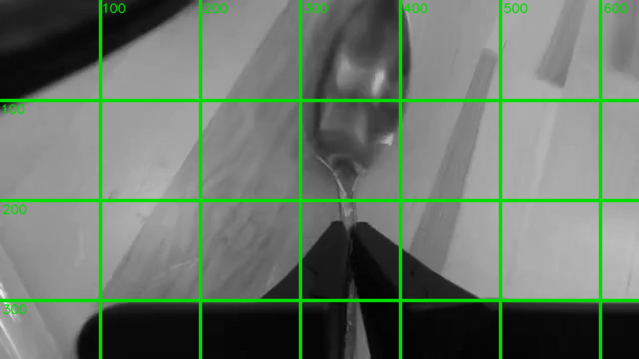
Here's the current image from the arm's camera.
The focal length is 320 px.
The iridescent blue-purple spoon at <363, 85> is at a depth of 0.123 m.
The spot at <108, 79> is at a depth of 0.123 m.
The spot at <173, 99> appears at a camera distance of 0.126 m.
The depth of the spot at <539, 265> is 0.136 m.
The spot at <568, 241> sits 0.142 m from the camera.
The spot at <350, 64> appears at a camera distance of 0.124 m.
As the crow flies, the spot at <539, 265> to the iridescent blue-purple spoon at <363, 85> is 0.106 m.
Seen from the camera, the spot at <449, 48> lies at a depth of 0.159 m.
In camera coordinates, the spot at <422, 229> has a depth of 0.130 m.
